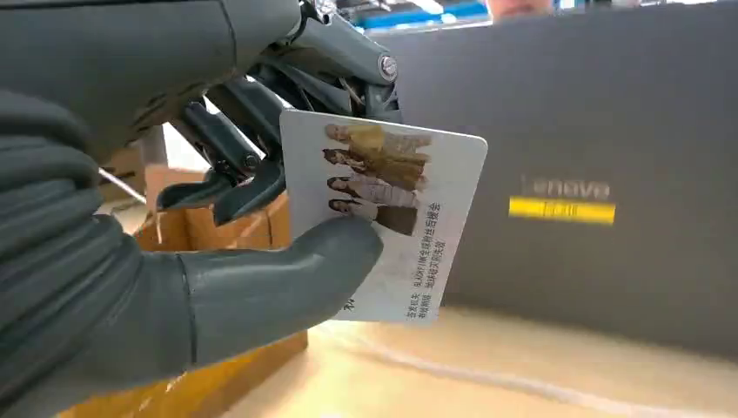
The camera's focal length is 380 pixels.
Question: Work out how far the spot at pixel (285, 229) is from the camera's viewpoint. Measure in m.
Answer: 0.268 m.

